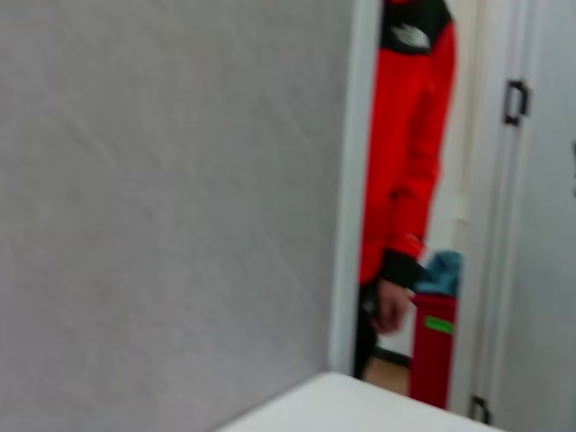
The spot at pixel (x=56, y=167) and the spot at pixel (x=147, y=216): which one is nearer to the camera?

The spot at pixel (x=56, y=167)

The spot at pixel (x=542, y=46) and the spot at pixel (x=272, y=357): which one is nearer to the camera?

The spot at pixel (x=272, y=357)

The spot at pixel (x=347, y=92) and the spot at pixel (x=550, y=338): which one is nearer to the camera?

The spot at pixel (x=347, y=92)

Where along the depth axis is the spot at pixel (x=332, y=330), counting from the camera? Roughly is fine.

896 millimeters

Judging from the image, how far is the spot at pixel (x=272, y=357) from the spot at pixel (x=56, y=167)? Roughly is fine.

425 millimeters

